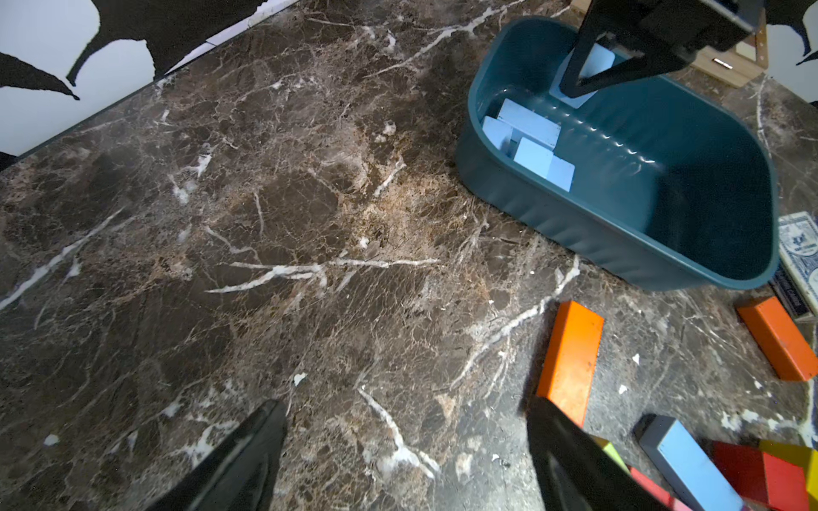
**Is the fingertip distance to the red block near (734, 458) shorter than 100 mm? Return a boolean.**
false

**The low blue block near (703, 488) — how much sideways and how much up or down to line up? I need it in mm. No need to be exact.**
right by 205 mm / down by 137 mm

**Does the TCP fall short of the low blue block near (703, 488) after 20 mm along its heading? Return a boolean.**
true

